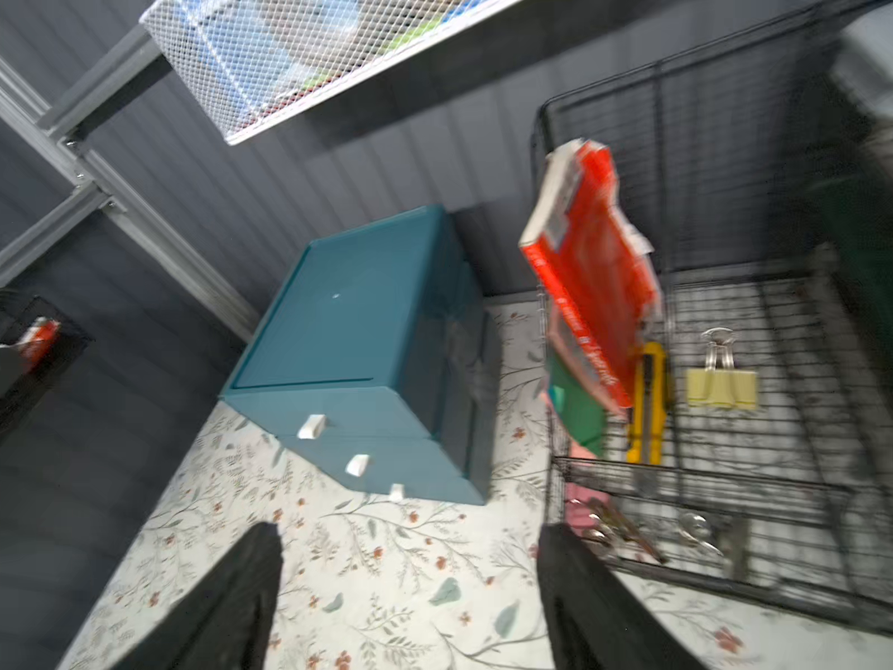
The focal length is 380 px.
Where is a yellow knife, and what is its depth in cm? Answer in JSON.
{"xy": [647, 400], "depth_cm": 38.1}
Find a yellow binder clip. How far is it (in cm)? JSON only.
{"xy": [722, 387], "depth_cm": 36.9}
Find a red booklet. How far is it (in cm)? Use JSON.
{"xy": [590, 272], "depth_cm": 32.4}
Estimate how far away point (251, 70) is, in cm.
32.2
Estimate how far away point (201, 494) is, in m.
0.621
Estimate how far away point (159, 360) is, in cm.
72.2
